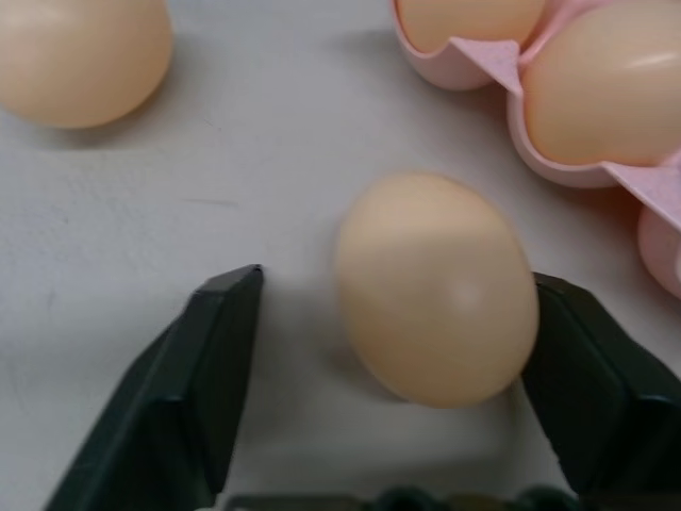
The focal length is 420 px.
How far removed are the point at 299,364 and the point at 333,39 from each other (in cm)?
10.5

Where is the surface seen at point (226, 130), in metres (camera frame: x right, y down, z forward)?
(-0.033, -0.037, 0.119)

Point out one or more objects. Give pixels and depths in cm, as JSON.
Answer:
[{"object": "loose egg", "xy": [436, 287], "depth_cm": 7.2}]

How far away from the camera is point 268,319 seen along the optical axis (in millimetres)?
99

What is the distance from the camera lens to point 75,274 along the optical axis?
0.098 m

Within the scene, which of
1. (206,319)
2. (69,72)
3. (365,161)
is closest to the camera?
(206,319)

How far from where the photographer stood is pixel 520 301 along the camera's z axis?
0.074m

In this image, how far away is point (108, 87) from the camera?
0.317 ft

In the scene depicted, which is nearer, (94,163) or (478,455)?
(478,455)

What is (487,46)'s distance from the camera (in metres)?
0.097

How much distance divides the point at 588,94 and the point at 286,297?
0.257 ft

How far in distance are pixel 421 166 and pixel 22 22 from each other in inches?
3.85

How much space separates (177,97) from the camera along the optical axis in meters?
0.122

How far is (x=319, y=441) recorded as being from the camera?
88 millimetres

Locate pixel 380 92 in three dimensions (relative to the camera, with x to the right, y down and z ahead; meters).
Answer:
(0.012, -0.052, 0.129)

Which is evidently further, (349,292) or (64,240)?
(64,240)

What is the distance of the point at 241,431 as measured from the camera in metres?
0.088

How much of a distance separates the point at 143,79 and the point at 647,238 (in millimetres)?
127
